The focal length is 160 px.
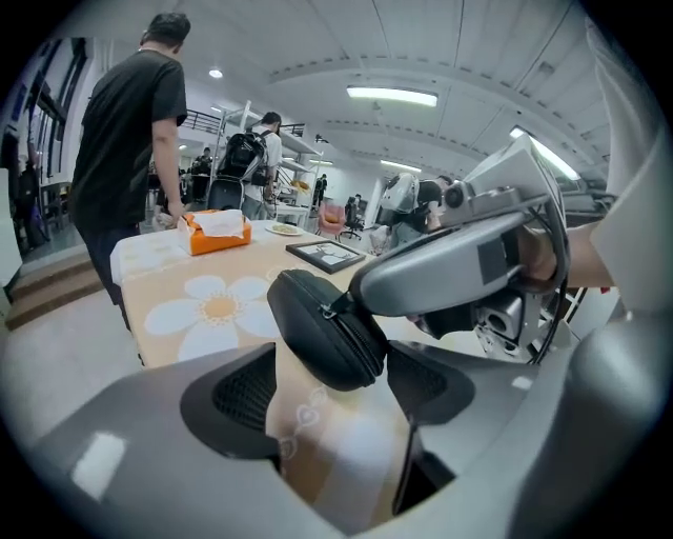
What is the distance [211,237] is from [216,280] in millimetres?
120

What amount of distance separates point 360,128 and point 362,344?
14.611 feet

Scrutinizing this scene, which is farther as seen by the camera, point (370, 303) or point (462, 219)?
point (462, 219)

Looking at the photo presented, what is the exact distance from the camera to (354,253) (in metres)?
0.51

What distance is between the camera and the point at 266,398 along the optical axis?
74 millimetres

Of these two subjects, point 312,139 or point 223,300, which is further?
point 312,139

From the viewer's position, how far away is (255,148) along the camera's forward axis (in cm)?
95.7

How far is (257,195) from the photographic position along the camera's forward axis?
115.8 centimetres

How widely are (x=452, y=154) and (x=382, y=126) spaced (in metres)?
1.71

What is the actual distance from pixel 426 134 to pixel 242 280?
4149 mm

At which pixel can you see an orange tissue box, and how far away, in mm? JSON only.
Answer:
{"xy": [219, 232], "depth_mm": 293}

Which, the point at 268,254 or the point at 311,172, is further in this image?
the point at 311,172

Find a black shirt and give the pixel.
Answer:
[130,136]

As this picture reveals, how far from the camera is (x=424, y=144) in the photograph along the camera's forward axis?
2.76m

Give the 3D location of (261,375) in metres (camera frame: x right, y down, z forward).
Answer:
(-0.039, 0.059, 0.072)

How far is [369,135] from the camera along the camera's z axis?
3173 mm

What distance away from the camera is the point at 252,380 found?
0.212ft

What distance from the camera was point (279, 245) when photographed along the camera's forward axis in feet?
1.41

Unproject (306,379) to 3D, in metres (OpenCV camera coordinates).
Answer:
(-0.025, 0.107, 0.130)
